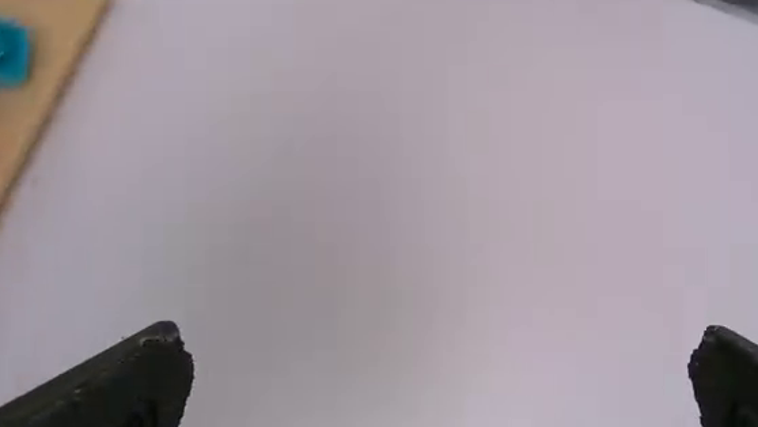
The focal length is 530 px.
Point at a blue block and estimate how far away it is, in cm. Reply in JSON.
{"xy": [4, 52], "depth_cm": 27.4}
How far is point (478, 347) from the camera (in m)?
0.277
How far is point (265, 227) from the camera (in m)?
0.280
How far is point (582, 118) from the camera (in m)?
0.312
